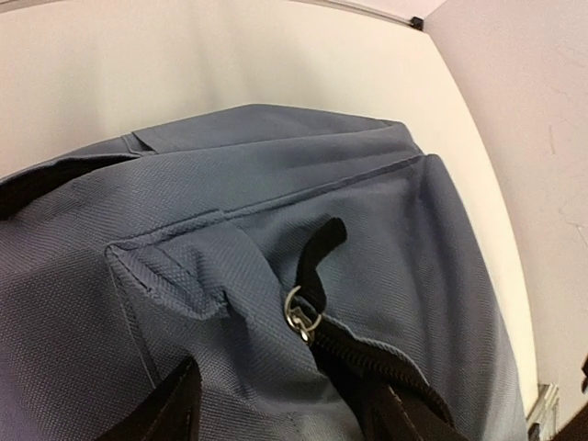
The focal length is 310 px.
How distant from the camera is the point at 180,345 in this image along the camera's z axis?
94 millimetres

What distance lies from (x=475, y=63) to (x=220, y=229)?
53.4cm

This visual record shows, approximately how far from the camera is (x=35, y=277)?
0.263ft

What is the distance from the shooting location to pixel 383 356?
0.277 feet

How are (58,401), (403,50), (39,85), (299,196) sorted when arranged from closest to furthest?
(58,401) → (299,196) → (39,85) → (403,50)

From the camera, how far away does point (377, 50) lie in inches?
14.19

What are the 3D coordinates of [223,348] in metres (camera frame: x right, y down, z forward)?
(-0.022, 0.046, 0.100)

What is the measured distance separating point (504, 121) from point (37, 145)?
59.0 centimetres

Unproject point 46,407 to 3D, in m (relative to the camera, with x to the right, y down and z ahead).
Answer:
(-0.083, 0.066, 0.071)

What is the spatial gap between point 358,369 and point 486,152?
1.586 ft

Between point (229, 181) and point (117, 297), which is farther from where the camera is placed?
point (229, 181)

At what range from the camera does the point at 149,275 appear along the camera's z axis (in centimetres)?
9.2

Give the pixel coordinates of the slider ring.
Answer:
[301,317]

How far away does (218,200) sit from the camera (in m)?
0.11

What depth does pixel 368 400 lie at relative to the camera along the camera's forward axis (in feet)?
0.26

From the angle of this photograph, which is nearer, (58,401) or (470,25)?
(58,401)

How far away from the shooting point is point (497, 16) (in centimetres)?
36.2
